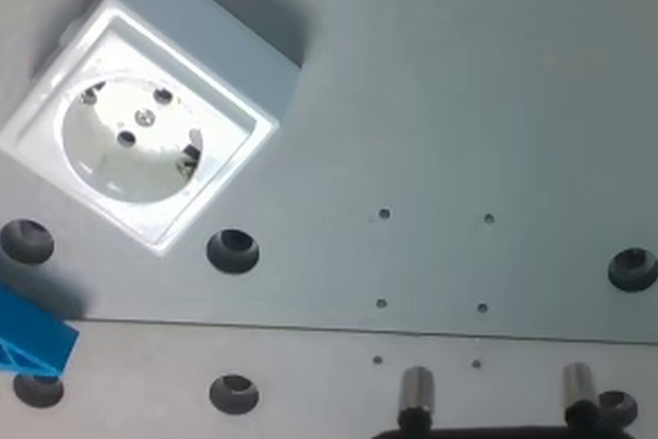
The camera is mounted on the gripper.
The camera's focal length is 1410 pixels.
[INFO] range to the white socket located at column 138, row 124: 41.6 cm.
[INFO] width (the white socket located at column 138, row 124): 6.0 cm.
